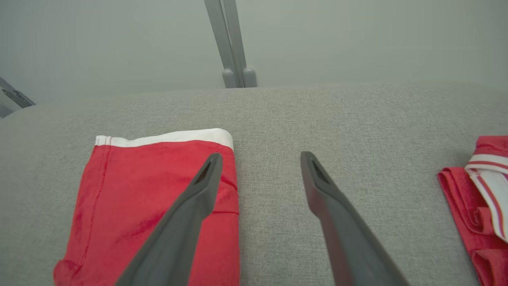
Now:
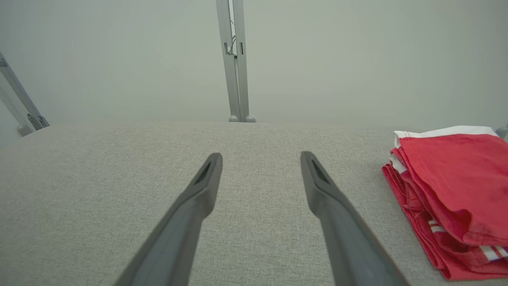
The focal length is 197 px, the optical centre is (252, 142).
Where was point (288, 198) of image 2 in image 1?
[298, 239]
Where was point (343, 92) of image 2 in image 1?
[372, 27]
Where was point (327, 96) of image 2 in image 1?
[349, 34]
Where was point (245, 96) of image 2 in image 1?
[239, 43]
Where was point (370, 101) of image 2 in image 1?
[408, 38]
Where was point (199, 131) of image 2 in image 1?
[174, 114]
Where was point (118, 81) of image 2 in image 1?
[80, 39]
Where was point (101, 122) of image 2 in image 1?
[60, 106]
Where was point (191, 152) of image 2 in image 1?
hidden
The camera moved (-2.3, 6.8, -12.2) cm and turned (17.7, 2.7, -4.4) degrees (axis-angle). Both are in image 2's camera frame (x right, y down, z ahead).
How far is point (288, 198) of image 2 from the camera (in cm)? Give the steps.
Match in image 1: (298, 239)
Lens distortion: small
Corrected for the turn = (298, 239) rotated by (-17.7, -2.7, 4.4) degrees = (286, 334)
Shift in y = 334 - 198 = 136 px
Pixels from centre = 334 - 142 = 192 px
Depth = (focal length * move down - pixels from centre * move ahead) / shift = (197 * 6.8 - 192 * (-12.2)) / 136 = (1339.6 - (-2342.4)) / 136 = 3682 / 136 = 27.1 cm
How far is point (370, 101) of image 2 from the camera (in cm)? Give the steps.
Match in image 1: (408, 38)
Lens distortion: too large to triangulate
Depth by eye: about 67.8 cm
